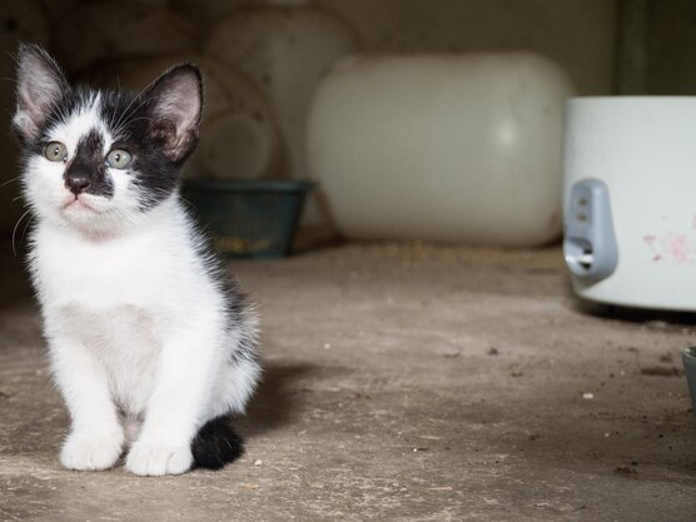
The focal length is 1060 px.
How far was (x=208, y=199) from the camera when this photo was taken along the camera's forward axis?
465cm

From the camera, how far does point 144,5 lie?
5.77m

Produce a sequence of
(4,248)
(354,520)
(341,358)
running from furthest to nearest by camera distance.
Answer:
(4,248), (341,358), (354,520)

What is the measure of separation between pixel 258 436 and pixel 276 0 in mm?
4327

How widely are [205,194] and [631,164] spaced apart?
2.12 meters

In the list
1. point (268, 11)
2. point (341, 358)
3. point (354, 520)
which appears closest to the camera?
point (354, 520)

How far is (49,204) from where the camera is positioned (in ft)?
5.55

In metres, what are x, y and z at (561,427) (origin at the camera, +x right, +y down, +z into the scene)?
(0.41, 0.32, 2.06)

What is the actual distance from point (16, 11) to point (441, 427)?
4051 mm

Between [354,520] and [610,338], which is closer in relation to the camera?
[354,520]

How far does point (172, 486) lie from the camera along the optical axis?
1622 mm

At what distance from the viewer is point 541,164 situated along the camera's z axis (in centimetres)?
474

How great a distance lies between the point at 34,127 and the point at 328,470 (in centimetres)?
75

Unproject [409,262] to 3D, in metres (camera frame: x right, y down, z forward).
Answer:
(0.27, 0.01, 4.61)

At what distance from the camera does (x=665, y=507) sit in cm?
158

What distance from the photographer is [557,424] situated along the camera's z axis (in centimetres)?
208

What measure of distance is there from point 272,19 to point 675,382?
12.7 feet

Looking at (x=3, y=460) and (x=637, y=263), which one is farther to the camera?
(x=637, y=263)

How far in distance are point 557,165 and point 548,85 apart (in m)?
0.36

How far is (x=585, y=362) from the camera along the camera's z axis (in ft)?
8.77

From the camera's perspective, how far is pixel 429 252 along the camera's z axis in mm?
4956

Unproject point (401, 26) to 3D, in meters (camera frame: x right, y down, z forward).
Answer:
(0.31, -1.35, 6.15)

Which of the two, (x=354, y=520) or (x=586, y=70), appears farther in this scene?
(x=586, y=70)
